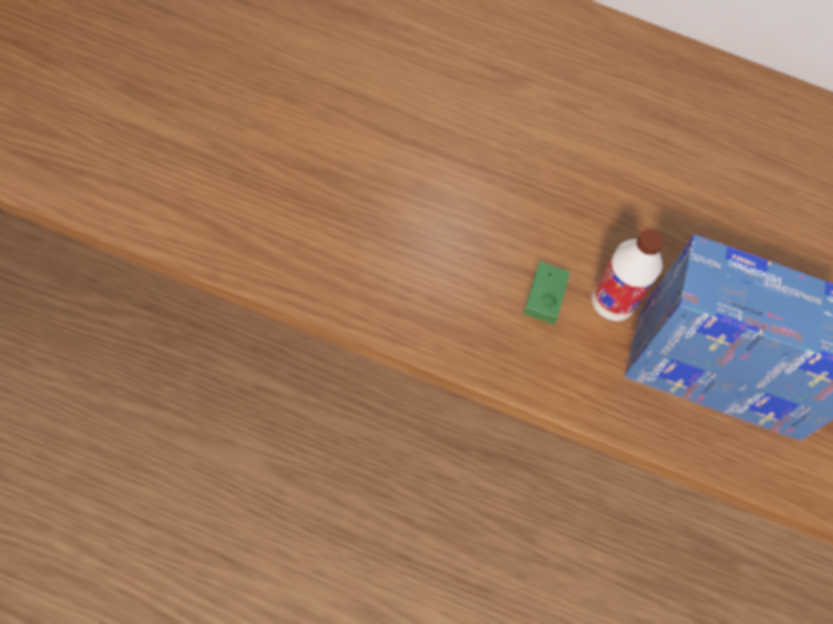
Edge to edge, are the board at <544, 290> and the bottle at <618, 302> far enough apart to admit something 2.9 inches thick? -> no
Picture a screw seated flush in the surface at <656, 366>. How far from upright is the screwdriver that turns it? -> 90 degrees
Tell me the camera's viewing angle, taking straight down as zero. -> 30 degrees
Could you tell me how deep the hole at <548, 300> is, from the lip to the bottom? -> 0.3 inches
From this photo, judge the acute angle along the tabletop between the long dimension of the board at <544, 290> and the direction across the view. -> 71 degrees
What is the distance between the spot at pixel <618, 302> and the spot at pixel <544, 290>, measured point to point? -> 3.8 inches
